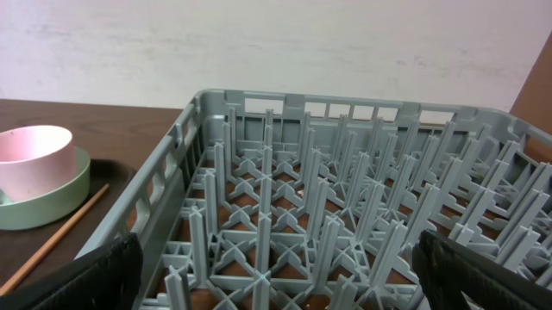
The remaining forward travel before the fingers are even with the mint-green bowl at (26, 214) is 15 cm.
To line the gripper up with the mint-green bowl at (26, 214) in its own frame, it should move 25 cm to the left and 10 cm down.
